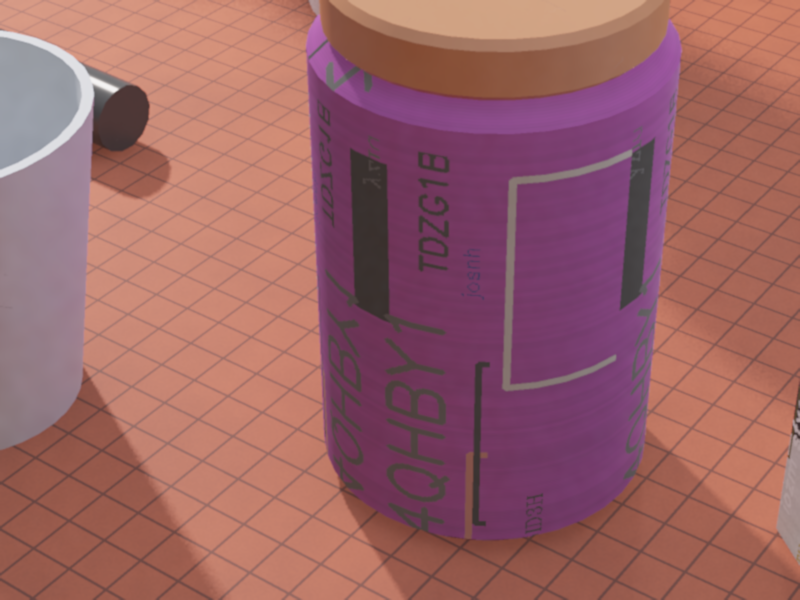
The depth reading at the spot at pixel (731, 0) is 28.0 in.
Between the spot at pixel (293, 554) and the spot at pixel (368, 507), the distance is 1.0 in.
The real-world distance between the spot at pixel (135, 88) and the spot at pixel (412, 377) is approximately 9.1 in.
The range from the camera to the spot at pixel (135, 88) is 24.0 in.
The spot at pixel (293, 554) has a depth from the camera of 17.7 in.
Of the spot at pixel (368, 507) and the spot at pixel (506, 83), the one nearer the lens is the spot at pixel (506, 83).
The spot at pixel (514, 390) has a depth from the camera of 16.4 in.
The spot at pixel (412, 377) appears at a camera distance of 16.6 in.
